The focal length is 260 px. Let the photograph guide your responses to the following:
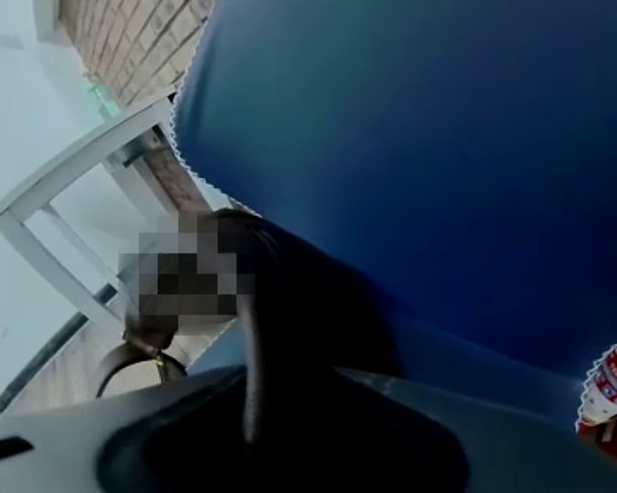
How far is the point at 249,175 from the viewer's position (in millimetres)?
257

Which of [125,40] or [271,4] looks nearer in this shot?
[271,4]

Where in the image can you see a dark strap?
(252, 365)

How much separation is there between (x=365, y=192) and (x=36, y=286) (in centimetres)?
173.8

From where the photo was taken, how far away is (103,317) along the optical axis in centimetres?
57.2

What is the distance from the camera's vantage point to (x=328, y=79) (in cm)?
15.0

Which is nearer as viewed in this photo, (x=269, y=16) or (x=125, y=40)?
(x=269, y=16)

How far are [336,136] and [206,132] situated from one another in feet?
0.51

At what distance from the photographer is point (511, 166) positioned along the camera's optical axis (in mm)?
118

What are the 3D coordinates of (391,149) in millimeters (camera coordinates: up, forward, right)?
(60, 154, 52)

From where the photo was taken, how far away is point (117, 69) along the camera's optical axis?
2.283 feet

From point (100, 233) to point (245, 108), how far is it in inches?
47.63

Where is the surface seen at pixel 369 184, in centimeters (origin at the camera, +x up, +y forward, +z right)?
(4.4, 17.9, 4.3)

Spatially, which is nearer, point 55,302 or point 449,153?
point 449,153

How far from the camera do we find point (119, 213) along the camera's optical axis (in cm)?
102.3

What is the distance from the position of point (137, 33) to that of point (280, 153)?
2.407ft

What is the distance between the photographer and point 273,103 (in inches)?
7.40

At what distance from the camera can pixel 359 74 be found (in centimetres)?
13.6
